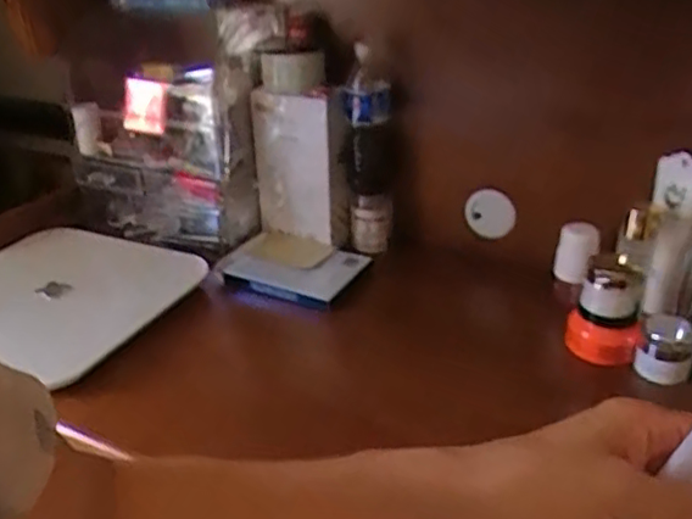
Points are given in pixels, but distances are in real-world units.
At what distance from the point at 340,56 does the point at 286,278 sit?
0.334 meters

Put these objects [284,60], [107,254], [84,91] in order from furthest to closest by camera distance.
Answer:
[84,91] > [107,254] > [284,60]

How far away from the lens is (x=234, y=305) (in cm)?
106.9

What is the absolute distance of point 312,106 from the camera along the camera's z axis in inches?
41.19

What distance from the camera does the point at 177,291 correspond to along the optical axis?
1097 mm

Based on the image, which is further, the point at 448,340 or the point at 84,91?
the point at 84,91

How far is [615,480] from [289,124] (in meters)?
0.899

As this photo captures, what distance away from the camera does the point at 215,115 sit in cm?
102.6

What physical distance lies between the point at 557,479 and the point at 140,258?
94.3 cm

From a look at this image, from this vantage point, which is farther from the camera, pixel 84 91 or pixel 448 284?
pixel 84 91

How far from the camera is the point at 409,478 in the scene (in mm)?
301

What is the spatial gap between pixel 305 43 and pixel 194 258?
365 mm

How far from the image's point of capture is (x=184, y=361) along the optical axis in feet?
3.514

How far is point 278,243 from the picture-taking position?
44.72 inches

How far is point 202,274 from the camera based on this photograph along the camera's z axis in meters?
1.088

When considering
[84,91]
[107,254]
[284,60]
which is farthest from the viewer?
[84,91]

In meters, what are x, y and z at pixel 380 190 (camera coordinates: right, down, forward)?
(0.054, -0.108, 1.117)

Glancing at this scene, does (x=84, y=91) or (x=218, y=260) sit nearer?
(x=218, y=260)

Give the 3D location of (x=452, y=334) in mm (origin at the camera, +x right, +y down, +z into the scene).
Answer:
(172, 121, 1151)

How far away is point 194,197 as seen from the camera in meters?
1.103

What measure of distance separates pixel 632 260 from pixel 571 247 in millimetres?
84

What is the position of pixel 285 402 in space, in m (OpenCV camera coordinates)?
(-0.087, 0.206, 1.027)

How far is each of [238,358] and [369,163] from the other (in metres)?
0.357
